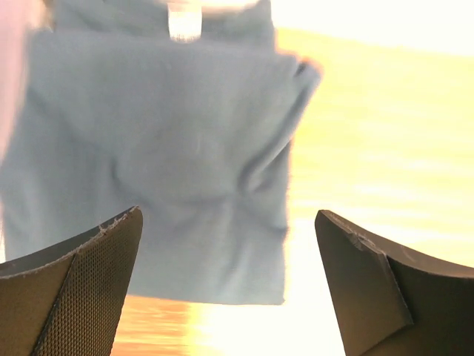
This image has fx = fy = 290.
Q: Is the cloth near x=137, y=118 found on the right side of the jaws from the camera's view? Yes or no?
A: no
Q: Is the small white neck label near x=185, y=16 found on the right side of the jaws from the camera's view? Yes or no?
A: no
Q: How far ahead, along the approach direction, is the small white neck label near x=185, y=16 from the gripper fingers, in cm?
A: 18.3 centimeters
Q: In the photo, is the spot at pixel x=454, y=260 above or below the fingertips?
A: below
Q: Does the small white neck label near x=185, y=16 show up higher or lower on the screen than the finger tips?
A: higher
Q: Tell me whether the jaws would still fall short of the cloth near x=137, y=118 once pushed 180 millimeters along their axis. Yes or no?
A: no
